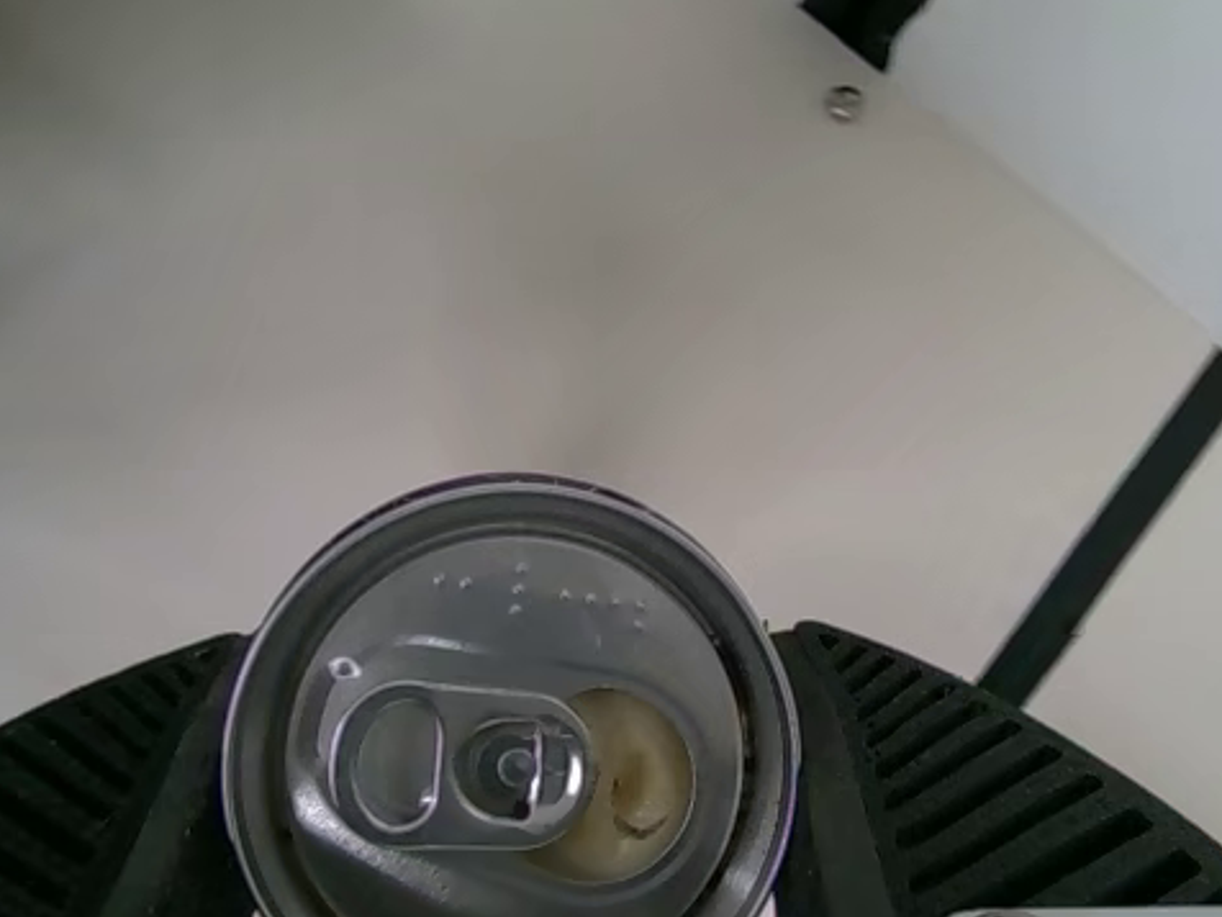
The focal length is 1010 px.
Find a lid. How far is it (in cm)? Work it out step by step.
Pixel: (509, 753)
Edge pixels: (224, 764), (794, 764)
Size in pixels = 794 - 224 = 570 px
Actual size ≈ 5.5 cm
Distance from the camera = focal length · actual size / size in pixels = 1010 · 5.5 / 570 = 9.7 cm
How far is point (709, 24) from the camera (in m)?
0.36
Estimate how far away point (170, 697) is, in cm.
10.2
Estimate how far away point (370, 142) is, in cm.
34.4
